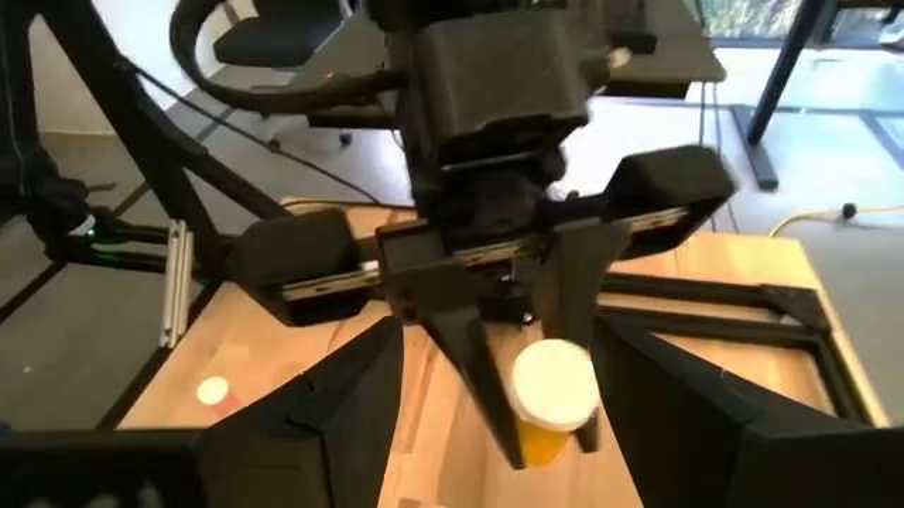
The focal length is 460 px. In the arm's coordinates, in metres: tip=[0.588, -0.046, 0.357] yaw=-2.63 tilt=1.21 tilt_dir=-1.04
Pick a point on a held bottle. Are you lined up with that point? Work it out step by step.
Held bottle: pixel (551, 402)
Where the gripper would land if lowered straight down: (500, 411)
Error right in the image ≈ 0.015 m
Error up in the image ≈ 0.000 m
Image right, in the arm's axes = (cos(yaw), sin(yaw)) = (cos(-2.63), sin(-2.63)) = (-0.872, -0.490)
Image up, in the arm's axes = (-sin(yaw), cos(yaw)) = (0.490, -0.872)
Move = error right × image right + error up × image up = 0.015 × (-0.872, -0.490) + 0.000 × (0.490, -0.872) = (-0.013, -0.007) m
Goal = tip + move = (0.588, -0.046) + (-0.013, -0.007) = (0.575, -0.053) m
Distance to move = √((-0.013)² + (-0.007)²) = 0.015 m
Lined up (within 0.02 m)? 0.015 < 0.02, so yes
